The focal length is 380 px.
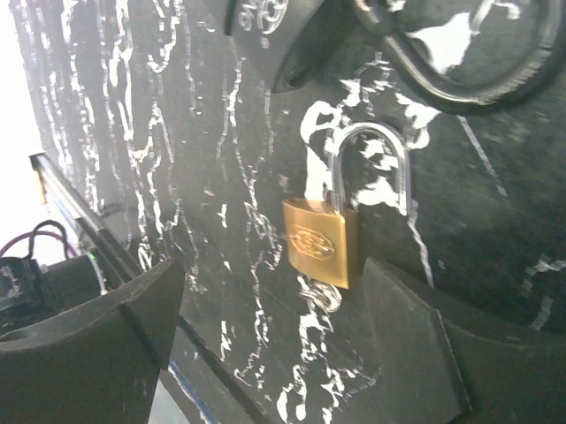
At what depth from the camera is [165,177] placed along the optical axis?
0.910ft

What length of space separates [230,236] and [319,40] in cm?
13.5

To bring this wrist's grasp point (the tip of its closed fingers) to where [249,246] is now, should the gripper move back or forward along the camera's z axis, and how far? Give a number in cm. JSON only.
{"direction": "forward", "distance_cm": 6.9}

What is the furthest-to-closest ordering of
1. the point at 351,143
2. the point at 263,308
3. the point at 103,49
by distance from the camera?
the point at 103,49 → the point at 263,308 → the point at 351,143

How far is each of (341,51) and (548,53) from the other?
65mm

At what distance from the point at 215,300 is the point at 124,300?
7.09 inches

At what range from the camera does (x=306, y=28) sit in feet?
0.377

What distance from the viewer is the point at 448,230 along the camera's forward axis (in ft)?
0.409

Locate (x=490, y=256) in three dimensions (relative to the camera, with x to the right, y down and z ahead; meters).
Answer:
(0.063, 0.014, 0.117)

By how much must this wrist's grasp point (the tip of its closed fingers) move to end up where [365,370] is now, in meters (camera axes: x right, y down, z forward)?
(0.041, 0.052, 0.025)

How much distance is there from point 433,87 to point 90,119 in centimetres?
35.6

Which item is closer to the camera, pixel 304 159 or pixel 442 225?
pixel 442 225

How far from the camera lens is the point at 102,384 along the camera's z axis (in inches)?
3.11

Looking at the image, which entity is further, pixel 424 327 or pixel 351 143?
pixel 351 143

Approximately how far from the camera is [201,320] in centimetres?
30.4

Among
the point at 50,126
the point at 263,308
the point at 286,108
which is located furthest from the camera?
the point at 50,126

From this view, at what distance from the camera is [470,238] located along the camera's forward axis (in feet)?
0.394

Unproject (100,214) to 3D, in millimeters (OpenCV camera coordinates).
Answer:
(-213, 3, 444)

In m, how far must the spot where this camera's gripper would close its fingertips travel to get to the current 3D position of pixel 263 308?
0.085

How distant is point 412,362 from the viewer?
9.7cm

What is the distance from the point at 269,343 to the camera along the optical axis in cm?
23.3

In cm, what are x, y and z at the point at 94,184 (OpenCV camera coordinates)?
(-21.1, -3.1, 42.5)

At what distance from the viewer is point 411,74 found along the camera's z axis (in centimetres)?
10.7

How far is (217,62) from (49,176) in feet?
1.851

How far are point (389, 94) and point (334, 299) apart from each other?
93mm

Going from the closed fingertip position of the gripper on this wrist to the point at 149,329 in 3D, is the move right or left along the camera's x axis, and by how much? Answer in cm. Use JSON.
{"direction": "left", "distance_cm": 3.5}

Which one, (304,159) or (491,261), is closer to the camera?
(491,261)
